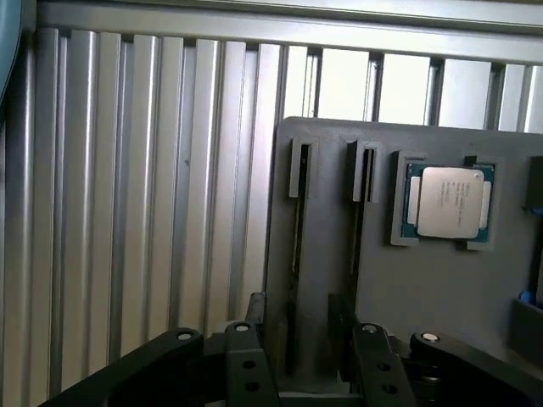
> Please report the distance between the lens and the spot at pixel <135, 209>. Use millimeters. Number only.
218
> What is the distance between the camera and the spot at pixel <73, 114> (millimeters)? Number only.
215
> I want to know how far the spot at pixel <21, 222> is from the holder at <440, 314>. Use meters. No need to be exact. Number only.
0.28
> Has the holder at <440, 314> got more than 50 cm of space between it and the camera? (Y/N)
N
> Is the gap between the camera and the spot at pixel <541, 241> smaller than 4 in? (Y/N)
N
